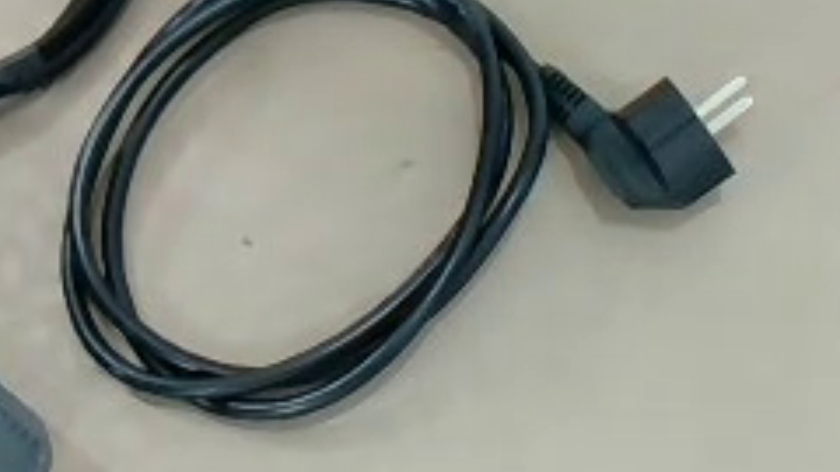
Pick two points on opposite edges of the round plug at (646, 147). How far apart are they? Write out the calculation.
Actual span ≈ 3.6 cm
Edge pixels: (644, 208), (649, 89)
Span in the image = sqrt((649 - 644)^2 + (208 - 89)^2) = 119 px
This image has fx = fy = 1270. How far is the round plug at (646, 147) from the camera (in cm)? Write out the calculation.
Distance from the camera = focal length * actual span / span in the image = 1270 * 3.6 / 119 = 38.4 cm
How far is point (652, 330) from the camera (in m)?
0.381
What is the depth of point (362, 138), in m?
0.406
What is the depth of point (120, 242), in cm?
39.6
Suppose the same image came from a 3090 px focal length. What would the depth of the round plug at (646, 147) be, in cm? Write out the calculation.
Distance from the camera = focal length * actual span / span in the image = 3090 * 3.6 / 119 = 93.5 cm
